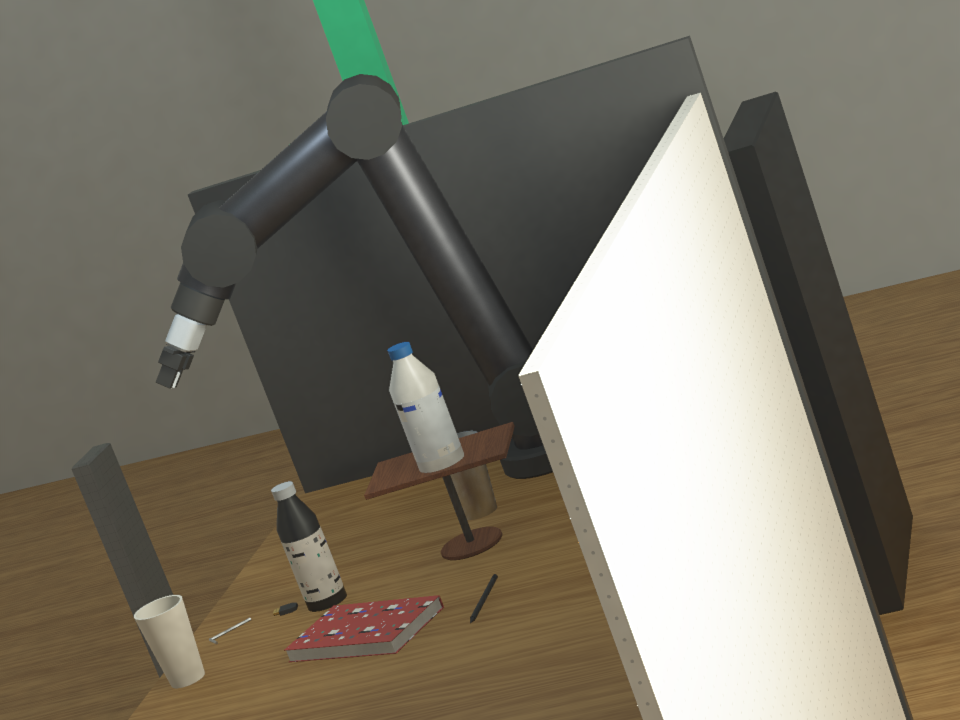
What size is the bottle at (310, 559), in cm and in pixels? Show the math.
Actual span ≈ 17.8 cm
Endpoints: (280, 484), (330, 607)
Apparent span = sqrt((330 - 280)^2 + (607 - 484)^2) = 133 px
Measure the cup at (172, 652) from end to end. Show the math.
Actual span ≈ 11.7 cm
Endpoints: (155, 600), (184, 686)
Apparent span = sqrt((184 - 155)^2 + (686 - 600)^2) = 91 px
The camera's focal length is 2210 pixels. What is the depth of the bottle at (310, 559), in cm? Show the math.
Depth = focal length * actual span / apparent span = 2210 * 17.8 / 133 = 295.8 cm
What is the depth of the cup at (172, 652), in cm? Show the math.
Depth = focal length * actual span / apparent span = 2210 * 11.7 / 91 = 284.1 cm
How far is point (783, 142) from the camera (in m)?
4.173
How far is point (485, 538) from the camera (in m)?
2.932
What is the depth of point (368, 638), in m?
2.704
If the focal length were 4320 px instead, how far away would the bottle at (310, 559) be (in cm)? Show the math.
Depth = focal length * actual span / apparent span = 4320 * 17.8 / 133 = 578.2 cm
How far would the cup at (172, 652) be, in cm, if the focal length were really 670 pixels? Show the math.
Depth = focal length * actual span / apparent span = 670 * 11.7 / 91 = 86.1 cm
